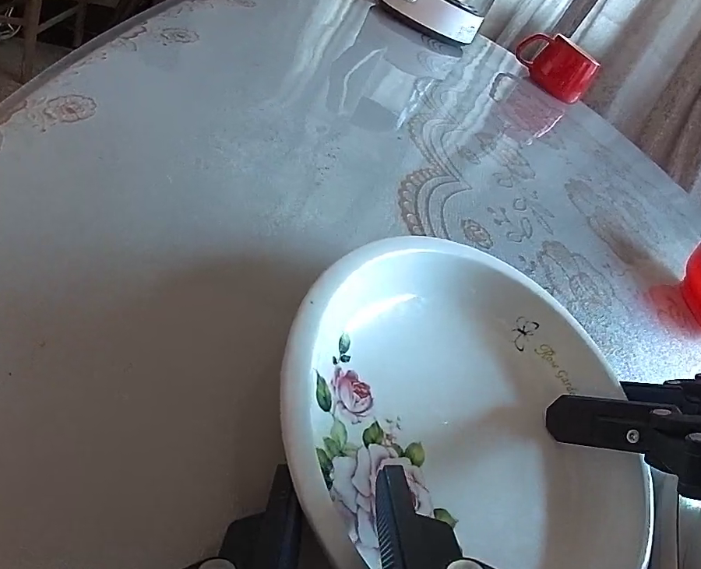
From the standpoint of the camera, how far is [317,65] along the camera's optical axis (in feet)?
1.050

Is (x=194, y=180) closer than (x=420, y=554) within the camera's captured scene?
No

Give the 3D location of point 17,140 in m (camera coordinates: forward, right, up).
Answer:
(0.164, -0.141, 0.068)

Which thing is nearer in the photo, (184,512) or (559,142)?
(184,512)

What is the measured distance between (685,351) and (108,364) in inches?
15.44

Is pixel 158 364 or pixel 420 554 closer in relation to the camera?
pixel 420 554

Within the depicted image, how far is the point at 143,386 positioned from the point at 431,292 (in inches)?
4.33

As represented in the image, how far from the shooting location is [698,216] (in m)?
0.720

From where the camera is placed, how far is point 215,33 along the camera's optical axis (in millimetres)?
297

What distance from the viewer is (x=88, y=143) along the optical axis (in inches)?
7.06

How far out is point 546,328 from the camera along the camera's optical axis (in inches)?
7.67

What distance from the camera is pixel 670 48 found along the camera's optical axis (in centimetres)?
137.0

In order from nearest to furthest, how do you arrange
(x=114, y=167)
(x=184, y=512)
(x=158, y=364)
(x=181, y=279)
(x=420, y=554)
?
(x=420, y=554)
(x=184, y=512)
(x=158, y=364)
(x=181, y=279)
(x=114, y=167)

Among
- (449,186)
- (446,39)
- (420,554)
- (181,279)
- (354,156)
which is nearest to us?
(420,554)

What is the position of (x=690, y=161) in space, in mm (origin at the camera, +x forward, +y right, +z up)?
(1485, 1315, 531)

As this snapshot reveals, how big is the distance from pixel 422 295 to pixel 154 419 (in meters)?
0.107

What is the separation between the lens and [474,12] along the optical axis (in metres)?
0.517

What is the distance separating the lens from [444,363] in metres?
0.177

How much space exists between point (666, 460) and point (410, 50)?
43.8 cm

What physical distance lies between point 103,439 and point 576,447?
175 mm

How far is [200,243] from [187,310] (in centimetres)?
3.2

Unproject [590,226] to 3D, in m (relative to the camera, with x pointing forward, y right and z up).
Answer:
(0.359, 0.197, 0.053)

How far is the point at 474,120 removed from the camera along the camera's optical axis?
1.259ft
